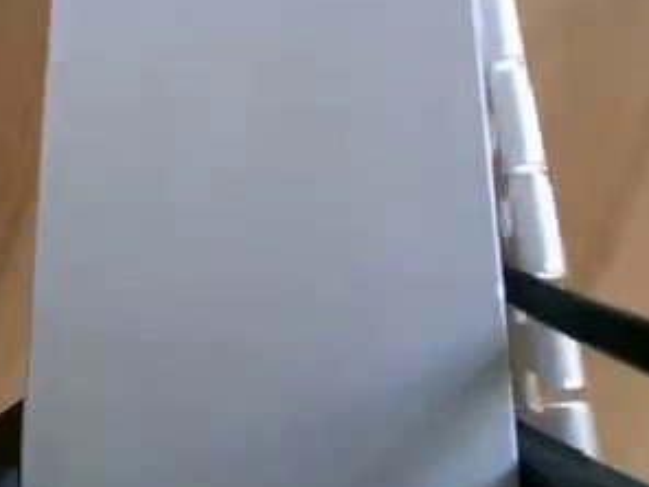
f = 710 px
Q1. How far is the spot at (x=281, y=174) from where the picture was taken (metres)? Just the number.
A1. 0.084

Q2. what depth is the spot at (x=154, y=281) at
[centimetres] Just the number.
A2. 7.7

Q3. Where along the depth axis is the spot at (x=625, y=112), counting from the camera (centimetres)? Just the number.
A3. 21.1

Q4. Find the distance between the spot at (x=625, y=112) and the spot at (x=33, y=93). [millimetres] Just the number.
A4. 158

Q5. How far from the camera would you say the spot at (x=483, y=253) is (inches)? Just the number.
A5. 3.3

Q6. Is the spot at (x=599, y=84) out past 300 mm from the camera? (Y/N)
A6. N

